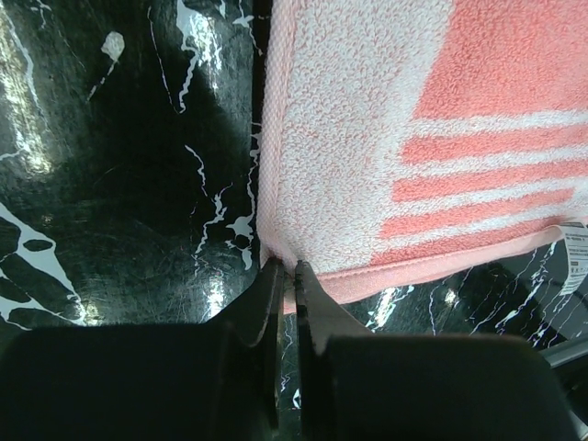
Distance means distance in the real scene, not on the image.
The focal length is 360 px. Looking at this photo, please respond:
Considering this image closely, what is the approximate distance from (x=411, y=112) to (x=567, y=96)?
81 millimetres

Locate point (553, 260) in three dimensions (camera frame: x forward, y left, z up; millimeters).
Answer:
(257, -187, -27)

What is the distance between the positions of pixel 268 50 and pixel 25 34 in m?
0.061

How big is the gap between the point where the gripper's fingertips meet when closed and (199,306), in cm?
4.2

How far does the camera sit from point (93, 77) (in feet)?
0.309

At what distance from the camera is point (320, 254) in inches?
6.10

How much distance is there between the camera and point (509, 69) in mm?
139

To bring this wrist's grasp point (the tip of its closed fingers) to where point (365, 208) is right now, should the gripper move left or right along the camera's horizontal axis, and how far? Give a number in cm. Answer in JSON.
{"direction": "right", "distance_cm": 3.1}

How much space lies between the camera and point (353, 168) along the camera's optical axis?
137mm

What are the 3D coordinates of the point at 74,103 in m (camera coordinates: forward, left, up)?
(0.096, 0.059, 0.032)

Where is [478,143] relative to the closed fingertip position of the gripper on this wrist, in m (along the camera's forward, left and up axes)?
(0.004, -0.081, 0.054)

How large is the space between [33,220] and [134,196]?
0.030m

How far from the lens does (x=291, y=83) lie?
4.42 inches

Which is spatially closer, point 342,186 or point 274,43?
point 274,43

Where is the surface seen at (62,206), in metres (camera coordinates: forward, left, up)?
(0.108, 0.071, 0.005)

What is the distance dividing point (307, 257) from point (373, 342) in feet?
0.376

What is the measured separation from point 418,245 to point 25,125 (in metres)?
0.158

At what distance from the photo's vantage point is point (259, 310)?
0.299 feet

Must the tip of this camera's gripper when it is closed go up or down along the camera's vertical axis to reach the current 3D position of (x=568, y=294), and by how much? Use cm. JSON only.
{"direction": "down", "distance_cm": 4.1}

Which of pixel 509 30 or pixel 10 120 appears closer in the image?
pixel 10 120

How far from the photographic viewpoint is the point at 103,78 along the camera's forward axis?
9.5 centimetres

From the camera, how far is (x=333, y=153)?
131 mm

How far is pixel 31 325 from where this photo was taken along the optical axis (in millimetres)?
126

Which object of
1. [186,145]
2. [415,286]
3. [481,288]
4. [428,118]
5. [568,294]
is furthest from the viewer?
[568,294]

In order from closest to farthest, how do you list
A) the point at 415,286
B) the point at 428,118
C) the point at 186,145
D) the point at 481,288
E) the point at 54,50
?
the point at 54,50
the point at 186,145
the point at 428,118
the point at 415,286
the point at 481,288

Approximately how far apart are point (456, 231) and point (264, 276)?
4.27 inches
